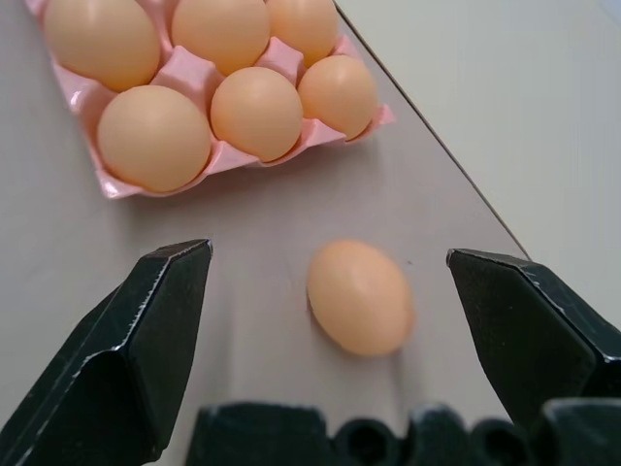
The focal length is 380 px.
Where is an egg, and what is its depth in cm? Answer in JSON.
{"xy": [153, 136], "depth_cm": 14.0}
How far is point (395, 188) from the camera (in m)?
0.21
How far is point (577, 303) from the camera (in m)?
0.07
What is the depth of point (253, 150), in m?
0.16
